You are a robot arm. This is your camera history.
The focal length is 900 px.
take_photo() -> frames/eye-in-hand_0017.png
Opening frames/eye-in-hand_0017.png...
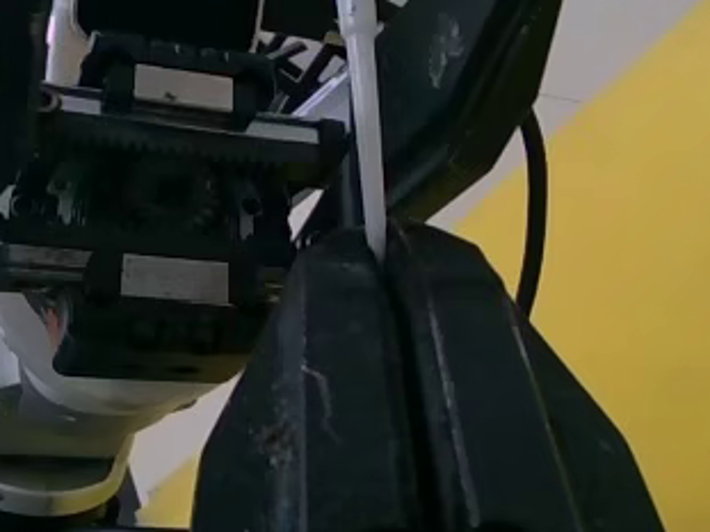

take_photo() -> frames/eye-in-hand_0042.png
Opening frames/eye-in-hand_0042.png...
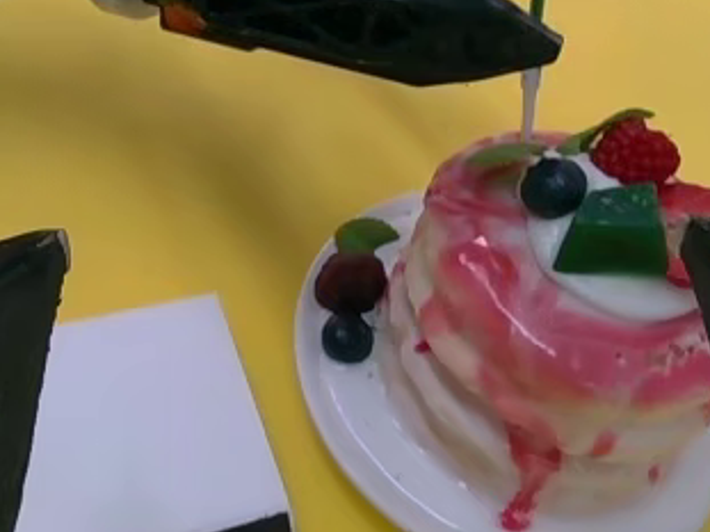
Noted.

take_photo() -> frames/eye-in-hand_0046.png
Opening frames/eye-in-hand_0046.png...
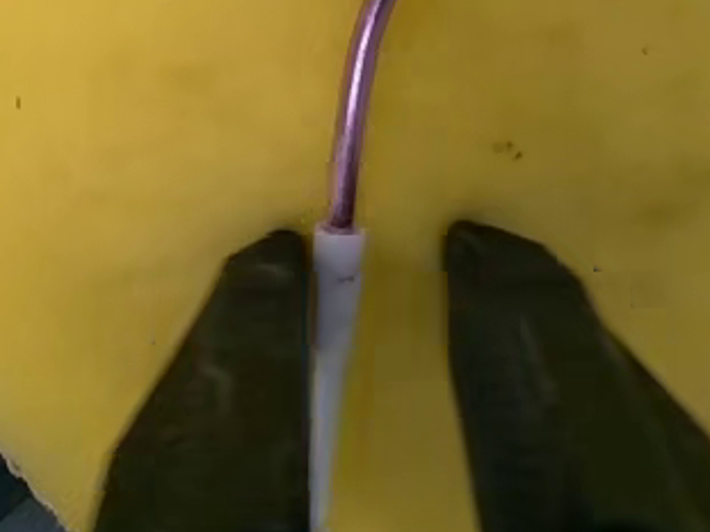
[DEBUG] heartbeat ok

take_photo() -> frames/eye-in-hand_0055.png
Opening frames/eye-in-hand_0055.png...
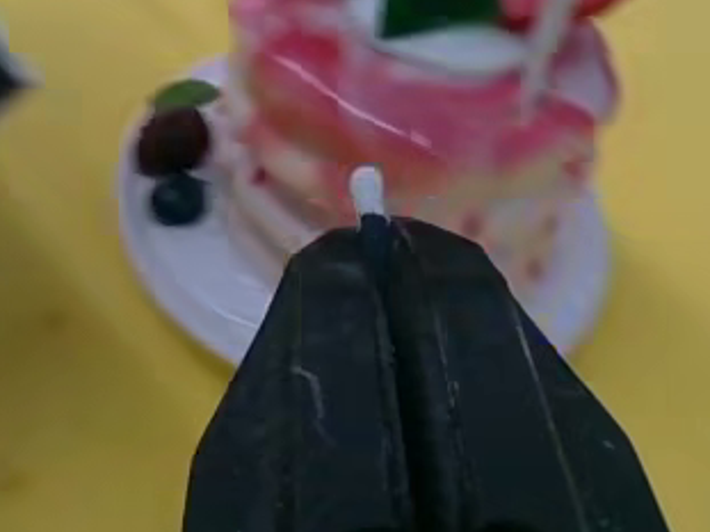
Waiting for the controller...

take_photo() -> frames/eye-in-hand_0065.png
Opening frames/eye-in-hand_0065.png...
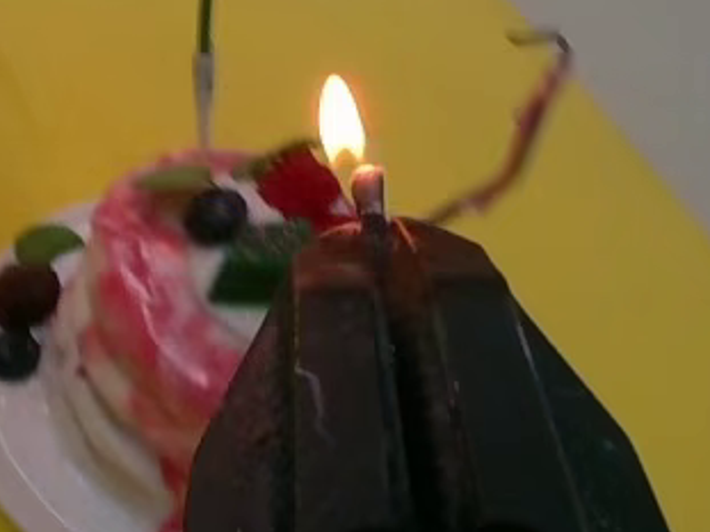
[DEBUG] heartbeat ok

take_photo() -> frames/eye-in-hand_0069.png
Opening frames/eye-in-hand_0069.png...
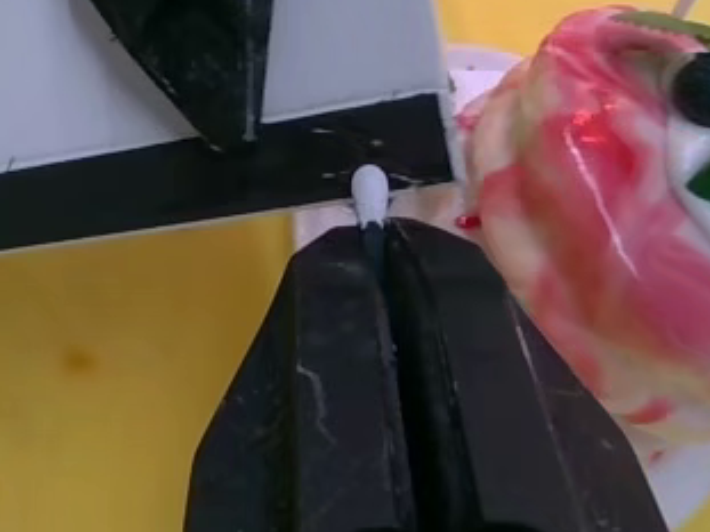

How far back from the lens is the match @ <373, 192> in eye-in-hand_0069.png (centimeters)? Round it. Roughly 10 cm.
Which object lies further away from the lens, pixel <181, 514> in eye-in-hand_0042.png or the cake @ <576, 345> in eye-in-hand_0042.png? Pixel <181, 514> in eye-in-hand_0042.png.
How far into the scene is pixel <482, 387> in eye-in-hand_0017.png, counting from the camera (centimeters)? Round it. Pixel <482, 387> in eye-in-hand_0017.png sits about 7 cm away.
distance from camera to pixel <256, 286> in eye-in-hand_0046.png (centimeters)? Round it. Roughly 8 cm.
